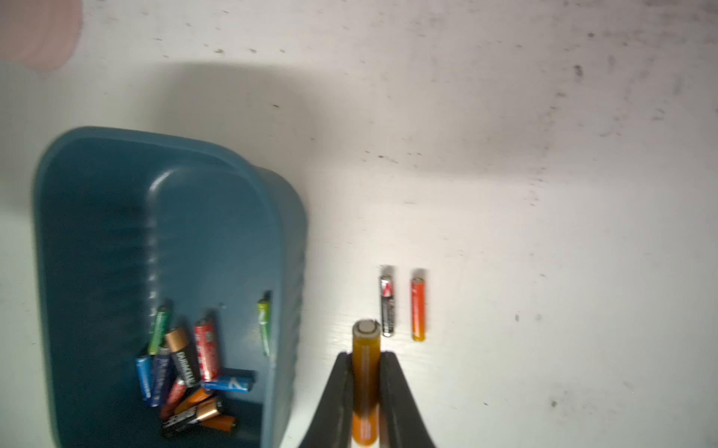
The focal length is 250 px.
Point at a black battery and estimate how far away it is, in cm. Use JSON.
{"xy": [387, 306], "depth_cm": 18.5}
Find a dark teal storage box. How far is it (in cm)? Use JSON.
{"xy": [217, 216], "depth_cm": 20.4}
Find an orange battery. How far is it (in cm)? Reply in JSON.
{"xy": [418, 310], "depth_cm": 18.2}
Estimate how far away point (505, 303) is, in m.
0.18
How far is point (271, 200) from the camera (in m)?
0.13
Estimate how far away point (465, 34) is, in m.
0.16
